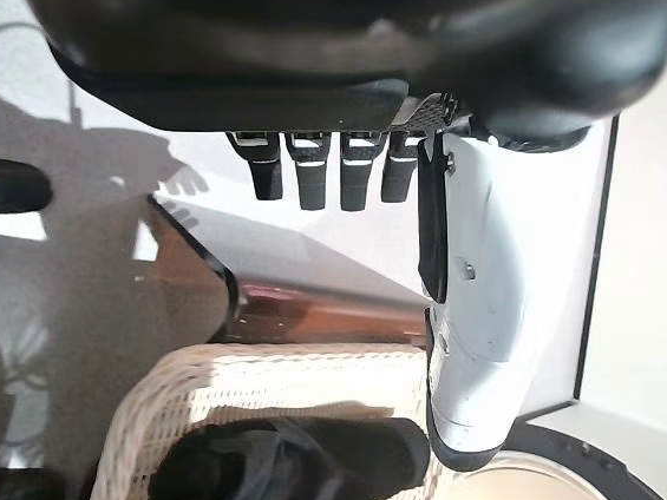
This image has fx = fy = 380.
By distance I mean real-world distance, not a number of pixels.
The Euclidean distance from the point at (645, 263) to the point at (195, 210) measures 149.4 cm.
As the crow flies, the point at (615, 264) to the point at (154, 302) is 154.4 cm.
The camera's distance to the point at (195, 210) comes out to 57.0 cm.
